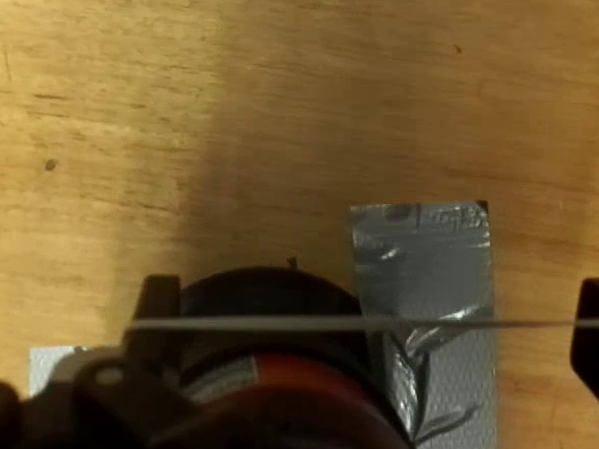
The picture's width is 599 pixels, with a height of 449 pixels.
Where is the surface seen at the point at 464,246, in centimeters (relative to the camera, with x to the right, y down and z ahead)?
(5.6, 0.7, 26.3)

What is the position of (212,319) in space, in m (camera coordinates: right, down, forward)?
(-0.026, 0.028, 0.221)

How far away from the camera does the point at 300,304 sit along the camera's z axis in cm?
24.5

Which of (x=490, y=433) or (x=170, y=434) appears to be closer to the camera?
(x=170, y=434)

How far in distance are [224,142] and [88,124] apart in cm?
4.7

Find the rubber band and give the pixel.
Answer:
(289,324)

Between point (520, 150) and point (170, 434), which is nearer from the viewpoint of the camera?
point (170, 434)

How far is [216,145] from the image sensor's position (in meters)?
0.26

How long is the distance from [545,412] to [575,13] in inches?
5.44

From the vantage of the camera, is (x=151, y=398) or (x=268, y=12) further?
(x=268, y=12)

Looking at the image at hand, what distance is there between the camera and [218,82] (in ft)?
0.83

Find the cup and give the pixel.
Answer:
(308,389)

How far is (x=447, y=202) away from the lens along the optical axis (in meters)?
0.26

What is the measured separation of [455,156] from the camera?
26.2cm

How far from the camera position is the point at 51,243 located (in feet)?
0.83

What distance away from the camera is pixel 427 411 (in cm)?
26.5

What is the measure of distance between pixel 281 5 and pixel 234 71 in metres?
0.03

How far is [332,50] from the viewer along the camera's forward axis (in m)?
0.26

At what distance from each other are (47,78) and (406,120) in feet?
0.41
